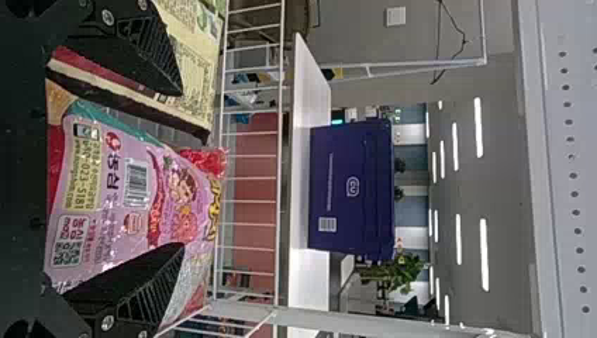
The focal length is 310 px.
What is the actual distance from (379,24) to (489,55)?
71.6 cm

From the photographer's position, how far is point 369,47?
2079mm

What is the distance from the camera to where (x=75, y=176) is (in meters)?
0.155

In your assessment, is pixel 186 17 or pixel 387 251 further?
pixel 387 251

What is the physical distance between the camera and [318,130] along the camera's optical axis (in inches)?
50.06

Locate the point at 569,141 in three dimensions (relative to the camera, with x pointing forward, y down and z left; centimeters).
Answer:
(27.0, -2.3, -23.7)

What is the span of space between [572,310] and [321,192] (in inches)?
38.70

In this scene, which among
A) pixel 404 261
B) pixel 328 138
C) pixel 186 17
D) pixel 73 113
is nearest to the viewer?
pixel 73 113

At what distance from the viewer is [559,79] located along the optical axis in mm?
274

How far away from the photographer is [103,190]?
0.170 m

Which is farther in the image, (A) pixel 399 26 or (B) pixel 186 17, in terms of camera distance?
(A) pixel 399 26

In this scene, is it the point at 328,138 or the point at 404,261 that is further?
the point at 404,261

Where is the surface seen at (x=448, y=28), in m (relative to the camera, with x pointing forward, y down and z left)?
(1.919, -0.878, -0.919)

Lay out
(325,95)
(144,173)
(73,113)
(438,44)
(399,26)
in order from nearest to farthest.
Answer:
(73,113) → (144,173) → (325,95) → (438,44) → (399,26)

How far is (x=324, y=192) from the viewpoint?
4.011 ft

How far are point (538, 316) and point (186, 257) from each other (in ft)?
1.008

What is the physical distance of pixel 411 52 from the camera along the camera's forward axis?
198.2 centimetres

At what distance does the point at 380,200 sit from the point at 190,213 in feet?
3.157

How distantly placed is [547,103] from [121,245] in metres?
0.360

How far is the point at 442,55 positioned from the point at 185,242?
2.079m

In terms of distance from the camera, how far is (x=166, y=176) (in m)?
0.227

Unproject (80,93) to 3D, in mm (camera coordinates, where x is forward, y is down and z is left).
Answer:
(204, -50, 150)

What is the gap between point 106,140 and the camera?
177 mm
